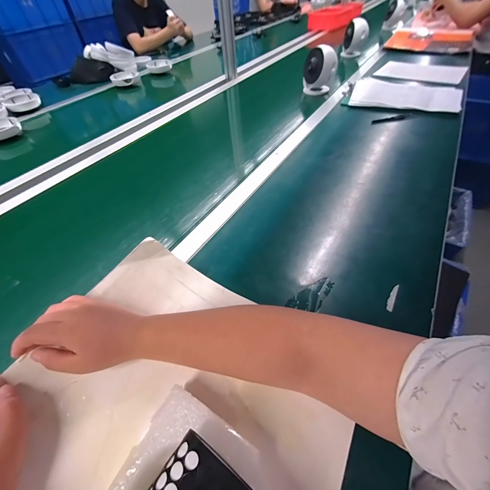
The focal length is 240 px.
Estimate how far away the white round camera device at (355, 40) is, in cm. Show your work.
Edge pixels: (360, 17), (351, 58)
Real span ≈ 19.4 cm
Span in pixels = √((360 - 351)² + (58 - 17)²) = 42 px
Distance from the camera = focal length × real span / span in pixels = 240 × 19.4 / 42 = 110.9 cm
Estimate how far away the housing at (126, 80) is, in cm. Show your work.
Edge pixels: (109, 79), (140, 77)
Real span ≈ 13.2 cm
Span in pixels = √((140 - 109)² + (79 - 77)²) = 31 px
Distance from the camera = focal length × real span / span in pixels = 240 × 13.2 / 31 = 102.2 cm
